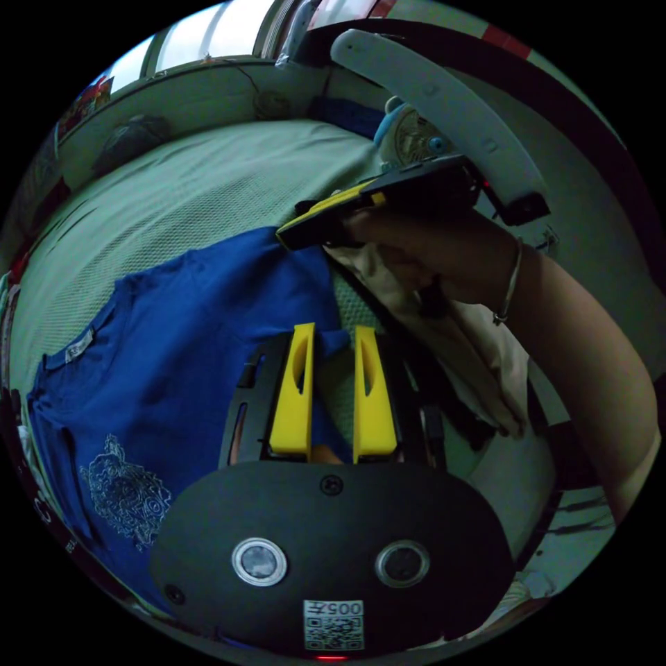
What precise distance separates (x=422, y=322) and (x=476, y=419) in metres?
0.18

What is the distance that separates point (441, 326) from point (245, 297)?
24.4 cm

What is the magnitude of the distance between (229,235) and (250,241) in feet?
0.20

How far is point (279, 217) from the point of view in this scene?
28.7 centimetres

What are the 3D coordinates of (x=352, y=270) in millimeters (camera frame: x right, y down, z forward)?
(20, -87, 239)

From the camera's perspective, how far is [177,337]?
0.18 m

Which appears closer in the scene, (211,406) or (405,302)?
(211,406)

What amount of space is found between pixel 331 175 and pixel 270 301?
0.36 meters

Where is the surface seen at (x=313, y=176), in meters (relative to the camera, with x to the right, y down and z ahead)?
(-0.058, -0.409, 0.386)

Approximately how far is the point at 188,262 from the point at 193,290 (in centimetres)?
6.3

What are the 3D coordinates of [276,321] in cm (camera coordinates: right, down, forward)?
(-7.2, -2.1, 22.4)

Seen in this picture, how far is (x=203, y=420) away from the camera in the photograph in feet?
0.55

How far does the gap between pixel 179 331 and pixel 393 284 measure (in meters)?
0.26

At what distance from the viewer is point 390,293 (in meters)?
0.22

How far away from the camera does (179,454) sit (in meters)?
0.15

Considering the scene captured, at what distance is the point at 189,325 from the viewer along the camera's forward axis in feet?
0.61

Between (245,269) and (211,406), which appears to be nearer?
(211,406)

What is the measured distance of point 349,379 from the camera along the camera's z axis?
0.23m

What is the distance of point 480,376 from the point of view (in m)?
0.21

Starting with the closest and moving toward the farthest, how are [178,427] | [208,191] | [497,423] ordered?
[178,427], [497,423], [208,191]

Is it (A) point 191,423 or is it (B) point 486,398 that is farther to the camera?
(B) point 486,398

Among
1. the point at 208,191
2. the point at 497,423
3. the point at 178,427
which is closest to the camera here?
the point at 178,427

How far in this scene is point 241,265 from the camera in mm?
229
